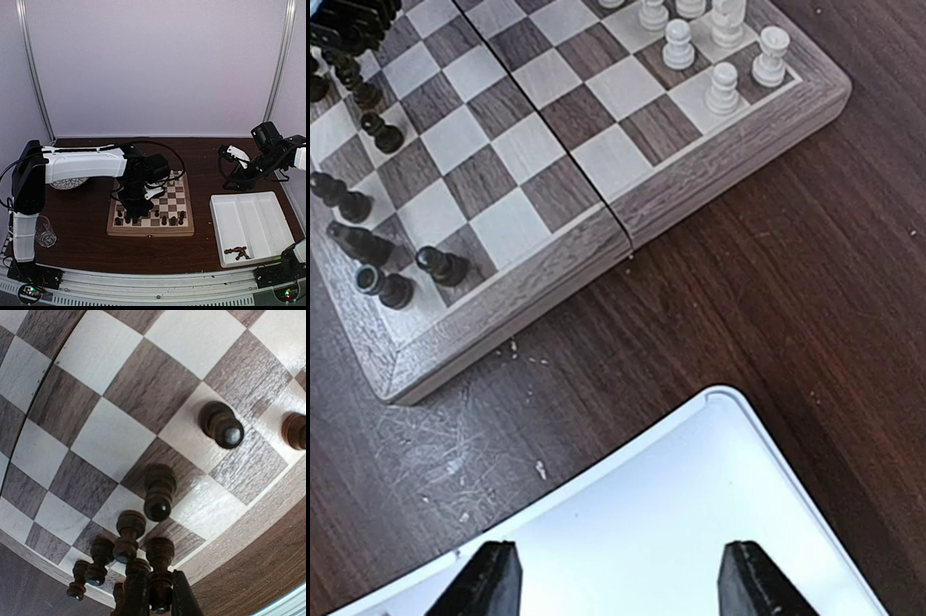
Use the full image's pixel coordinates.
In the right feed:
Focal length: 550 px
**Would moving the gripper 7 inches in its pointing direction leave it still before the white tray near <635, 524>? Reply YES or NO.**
NO

